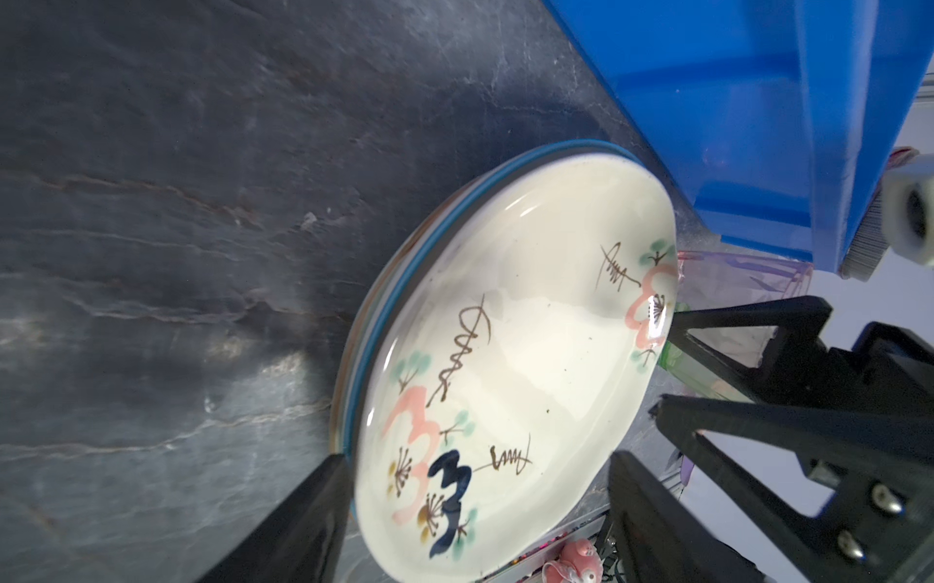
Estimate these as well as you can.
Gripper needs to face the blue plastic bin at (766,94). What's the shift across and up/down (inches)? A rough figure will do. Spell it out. right five inches, up four inches
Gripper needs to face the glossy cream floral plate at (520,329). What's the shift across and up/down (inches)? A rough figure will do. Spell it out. right one inch, up zero inches
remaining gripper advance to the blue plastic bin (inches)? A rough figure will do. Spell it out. three inches
